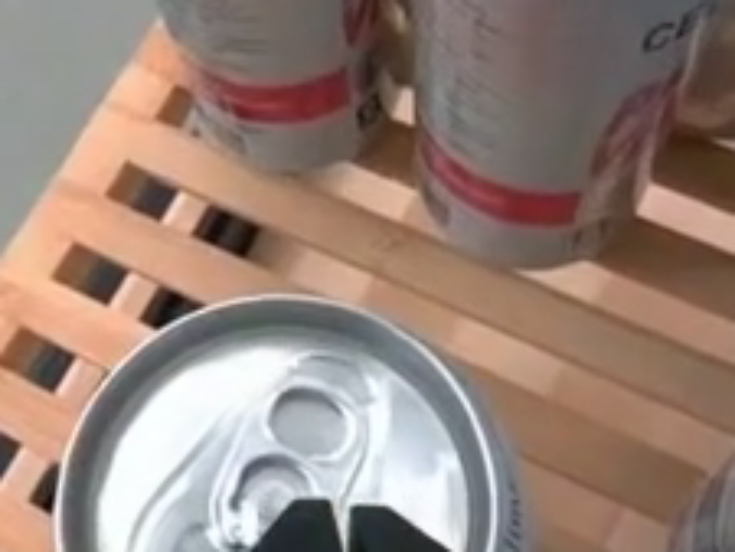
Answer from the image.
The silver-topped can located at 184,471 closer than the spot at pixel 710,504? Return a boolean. True
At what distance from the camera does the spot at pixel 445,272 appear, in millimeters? 272 millimeters or so.
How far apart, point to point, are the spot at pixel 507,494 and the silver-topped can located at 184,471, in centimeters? Around 4.0 centimeters, point to point.
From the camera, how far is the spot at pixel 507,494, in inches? 5.2 inches from the camera.
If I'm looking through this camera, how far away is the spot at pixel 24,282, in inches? Depth: 10.9 inches.
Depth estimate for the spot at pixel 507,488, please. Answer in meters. Roughly 0.133 meters.
